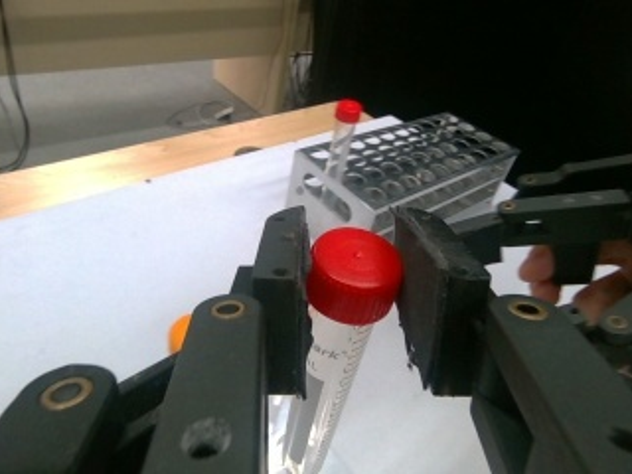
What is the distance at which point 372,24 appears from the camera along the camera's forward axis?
55.05 inches

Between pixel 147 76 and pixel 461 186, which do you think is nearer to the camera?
pixel 461 186

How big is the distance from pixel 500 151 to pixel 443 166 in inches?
3.87

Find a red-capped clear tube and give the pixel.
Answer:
[354,273]

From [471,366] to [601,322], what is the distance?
89 millimetres

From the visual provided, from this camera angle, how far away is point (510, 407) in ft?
0.224

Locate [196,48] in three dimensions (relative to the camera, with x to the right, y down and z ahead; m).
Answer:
(-0.449, -0.710, 1.596)

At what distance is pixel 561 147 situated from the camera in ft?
3.426

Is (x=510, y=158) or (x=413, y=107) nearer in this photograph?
(x=510, y=158)

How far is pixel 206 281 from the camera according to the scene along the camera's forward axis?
1.153ft

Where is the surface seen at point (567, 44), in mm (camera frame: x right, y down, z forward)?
(566, -434, 971)

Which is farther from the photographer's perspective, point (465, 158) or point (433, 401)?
point (465, 158)

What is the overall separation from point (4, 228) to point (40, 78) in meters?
2.127

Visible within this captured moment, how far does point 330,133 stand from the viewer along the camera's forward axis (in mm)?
598

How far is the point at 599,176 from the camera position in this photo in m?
0.195

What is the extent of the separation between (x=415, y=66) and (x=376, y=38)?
0.625ft

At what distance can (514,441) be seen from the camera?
6.4 centimetres

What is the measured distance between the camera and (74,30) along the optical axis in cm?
130.6
